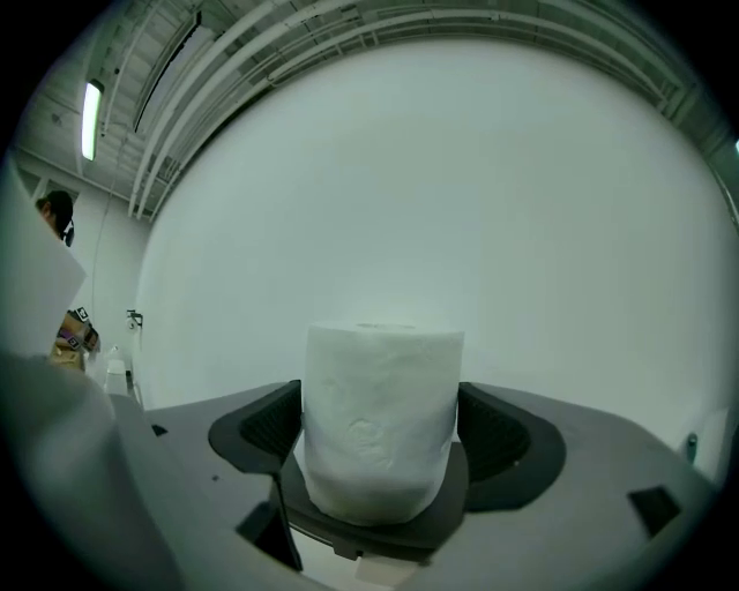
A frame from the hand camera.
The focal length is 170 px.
Tell me how far it is between the spot at (401,313) and the spot at (344,230).
a) 30 mm
b) 72 mm
c) 46 mm
d) 112 mm
Answer: d
From this vantage point, how far off is the spot at (424,298)?
a) 43 mm
b) 23 mm
c) 153 mm
d) 82 mm
Answer: c
hey which is further back, the spot at (344,230) or the spot at (348,365)
a) the spot at (344,230)
b) the spot at (348,365)
Answer: a
Find the distance between the spot at (323,214) and the camera.
a) 71 mm
b) 203 mm
c) 343 mm
d) 120 mm
Answer: b
Tell me the distance from the viewpoint to the spot at (491,150).
a) 598 mm
b) 1174 mm
c) 305 mm
d) 155 mm
Answer: d
Camera distance of the spot at (521,322)?
a) 953 mm
b) 126 mm
c) 485 mm
d) 247 mm
Answer: b
